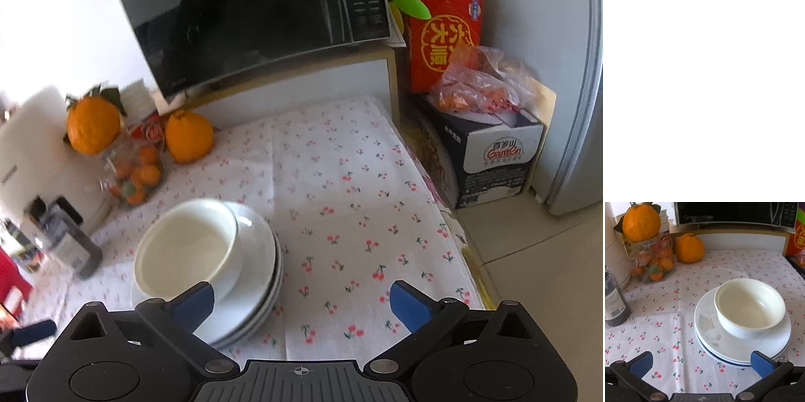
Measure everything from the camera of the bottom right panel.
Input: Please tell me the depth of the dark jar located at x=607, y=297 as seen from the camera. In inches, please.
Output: 10.1 in
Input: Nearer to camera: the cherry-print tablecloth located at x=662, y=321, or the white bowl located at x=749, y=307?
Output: the white bowl
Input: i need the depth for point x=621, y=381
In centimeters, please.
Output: 6.8 cm
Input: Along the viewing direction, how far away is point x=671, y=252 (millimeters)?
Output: 436 mm
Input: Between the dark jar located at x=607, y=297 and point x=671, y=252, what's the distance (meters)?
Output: 0.243 m
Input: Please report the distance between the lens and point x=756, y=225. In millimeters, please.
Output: 575 mm
